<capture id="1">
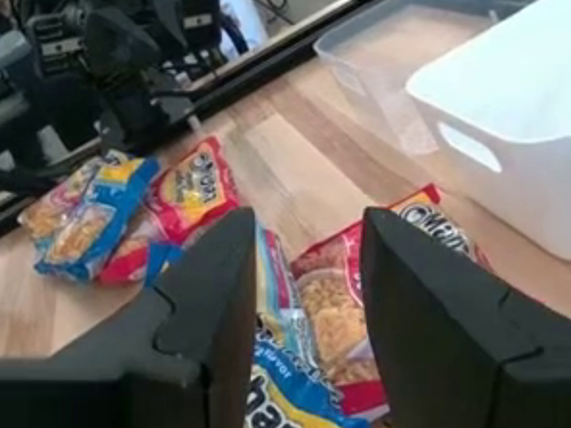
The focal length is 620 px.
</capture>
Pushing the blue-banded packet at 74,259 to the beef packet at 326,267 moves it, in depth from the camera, closer
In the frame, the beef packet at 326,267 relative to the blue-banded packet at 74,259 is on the right.
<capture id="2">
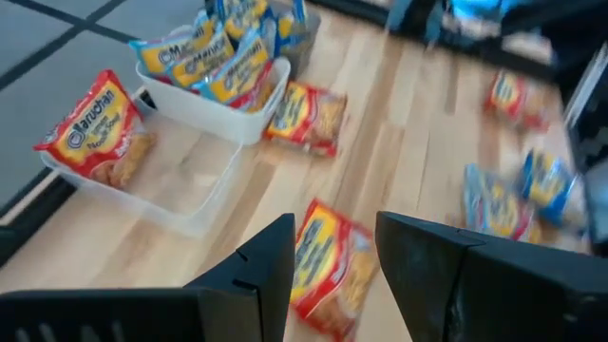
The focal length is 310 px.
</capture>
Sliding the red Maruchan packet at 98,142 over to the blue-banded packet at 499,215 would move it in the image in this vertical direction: down.
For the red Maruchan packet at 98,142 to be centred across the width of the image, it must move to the right.
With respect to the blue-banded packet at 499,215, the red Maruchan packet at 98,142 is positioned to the left in the frame.
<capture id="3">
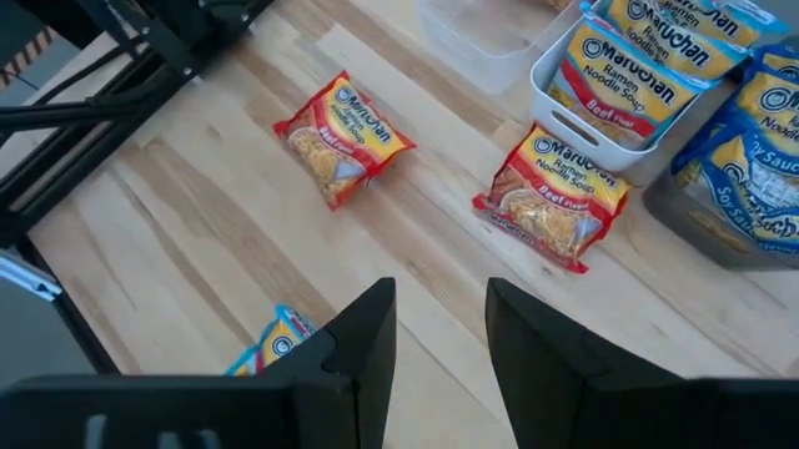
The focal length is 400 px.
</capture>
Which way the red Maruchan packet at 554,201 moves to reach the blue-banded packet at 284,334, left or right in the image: left.
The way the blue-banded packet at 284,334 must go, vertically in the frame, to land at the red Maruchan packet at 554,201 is up.
